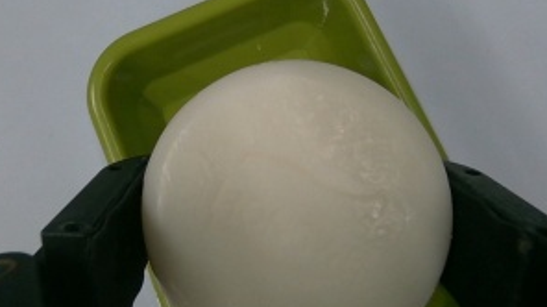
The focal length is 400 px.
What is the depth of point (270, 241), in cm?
7.3
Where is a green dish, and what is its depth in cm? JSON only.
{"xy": [294, 15], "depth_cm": 13.9}
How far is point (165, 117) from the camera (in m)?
0.147
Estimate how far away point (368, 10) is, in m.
0.122
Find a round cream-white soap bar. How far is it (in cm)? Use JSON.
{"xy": [298, 202], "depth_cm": 7.3}
